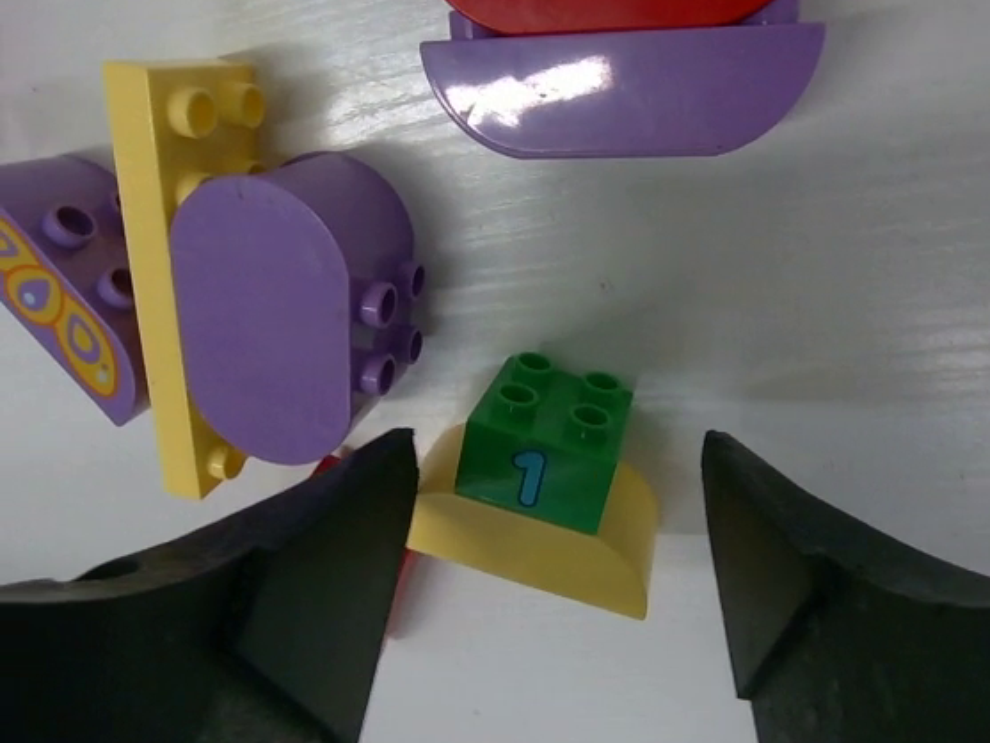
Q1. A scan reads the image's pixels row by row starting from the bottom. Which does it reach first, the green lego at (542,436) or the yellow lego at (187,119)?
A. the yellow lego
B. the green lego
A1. B

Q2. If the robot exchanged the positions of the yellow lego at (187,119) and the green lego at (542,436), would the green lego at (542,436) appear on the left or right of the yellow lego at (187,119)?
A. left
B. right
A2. A

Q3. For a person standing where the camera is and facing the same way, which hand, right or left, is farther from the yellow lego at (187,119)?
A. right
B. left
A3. A

